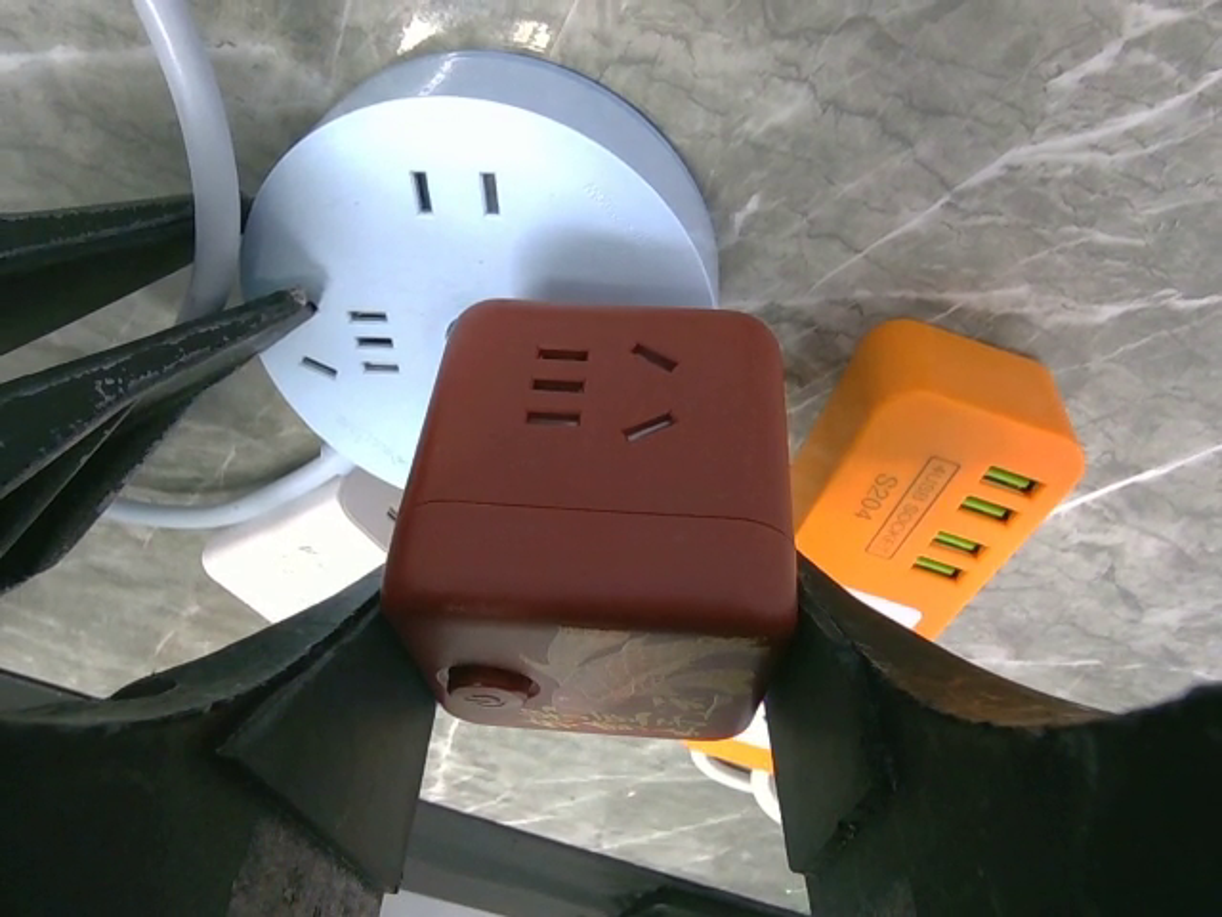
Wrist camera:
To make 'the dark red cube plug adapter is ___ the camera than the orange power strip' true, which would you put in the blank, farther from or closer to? closer to
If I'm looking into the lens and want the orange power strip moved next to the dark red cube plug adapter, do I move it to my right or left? right
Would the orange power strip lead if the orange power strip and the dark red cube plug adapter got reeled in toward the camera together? no
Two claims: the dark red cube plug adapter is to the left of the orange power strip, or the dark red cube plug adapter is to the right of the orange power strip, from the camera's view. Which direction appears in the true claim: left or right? left
